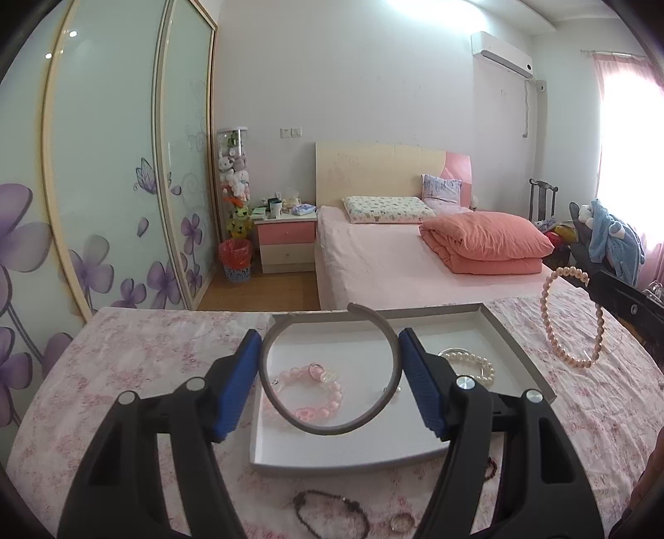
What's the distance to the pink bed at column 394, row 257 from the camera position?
~1.29 metres
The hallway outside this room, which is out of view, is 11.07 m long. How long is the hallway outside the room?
11.07 m
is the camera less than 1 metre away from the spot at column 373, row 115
no
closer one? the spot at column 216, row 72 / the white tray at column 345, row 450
the white tray at column 345, row 450
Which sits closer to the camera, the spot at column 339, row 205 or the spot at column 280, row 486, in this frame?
the spot at column 280, row 486
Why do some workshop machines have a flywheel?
A flywheel stores rotational energy and keeps the machine's speed steady.
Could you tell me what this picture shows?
A pair of black gripper jaws with blue pads holds a grey ring-shaped band above a white tray of bracelets on a cloth-covered table, with a bedroom behind it.
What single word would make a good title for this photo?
Bracelets
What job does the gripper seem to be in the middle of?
It seems to be sorting bracelets into or out of a tray.
